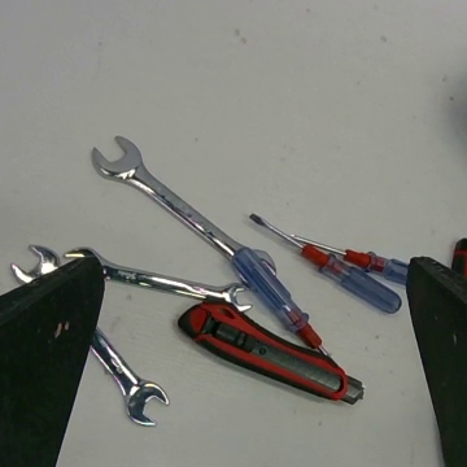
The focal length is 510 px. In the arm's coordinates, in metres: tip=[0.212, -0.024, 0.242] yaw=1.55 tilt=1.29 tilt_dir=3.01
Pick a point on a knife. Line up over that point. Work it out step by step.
Knife: at (270, 348)
Where the gripper would land: (149, 358)
Gap right in the picture ≈ 0.089 m
Gap up in the picture ≈ 0.010 m
Picture right, in the arm's axes = (cos(yaw), sin(yaw)) = (cos(1.55), sin(1.55)) = (0.021, 1.000)
Picture up, in the arm's axes = (-sin(yaw), cos(yaw)) = (-1.000, 0.021)
Move = gap right × picture right + gap up × picture up = 0.089 × (0.021, 1.000) + 0.010 × (-1.000, 0.021) = (-0.008, 0.089) m
Goal = tip + move = (0.212, -0.024) + (-0.008, 0.089) = (0.204, 0.065) m
Length of the move = √((-0.008)² + 0.089²) = 0.089 m
Lined up to begin with (within 0.02 m)? 0.089 ≥ 0.02, so no
